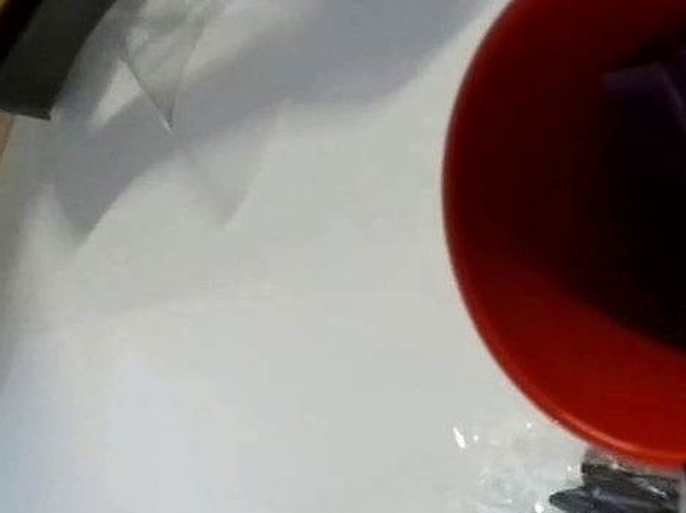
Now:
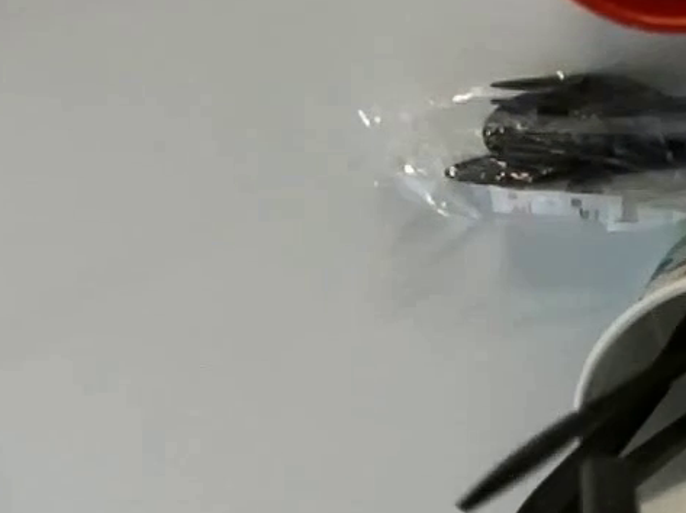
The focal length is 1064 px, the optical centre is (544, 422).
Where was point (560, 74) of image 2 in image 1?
hidden
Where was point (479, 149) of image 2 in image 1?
[576, 483]
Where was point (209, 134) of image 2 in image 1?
[328, 436]
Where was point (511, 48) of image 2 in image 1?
hidden
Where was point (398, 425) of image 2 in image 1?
out of view
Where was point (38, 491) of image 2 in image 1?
out of view
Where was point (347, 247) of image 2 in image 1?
out of view
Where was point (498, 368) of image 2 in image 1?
out of view
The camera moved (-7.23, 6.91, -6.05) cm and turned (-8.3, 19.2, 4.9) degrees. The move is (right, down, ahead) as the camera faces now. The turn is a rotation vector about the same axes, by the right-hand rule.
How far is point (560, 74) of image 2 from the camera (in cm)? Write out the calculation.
Same point in image 1: hidden, so can't triangulate
Depth ≈ 35.1 cm
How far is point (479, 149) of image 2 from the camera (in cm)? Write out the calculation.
Same point in image 1: (576, 483)
Lens distortion: small
With the camera's turn undone = (576, 483) rotated by (8.3, -19.2, -4.9) degrees = (207, 339)
Shift in x = 207 - 479 = -272 px
Pixels from centre = 207 - 544 = -337 px
Depth = (focal length · move right - pixels from centre · move ahead) / shift = (1064 · (-7.23) - (-337) · (-6.05)) / (-272) = (-7692.72 - 2038.85) / (-272) = -9731.57 / (-272) = 35.8 cm
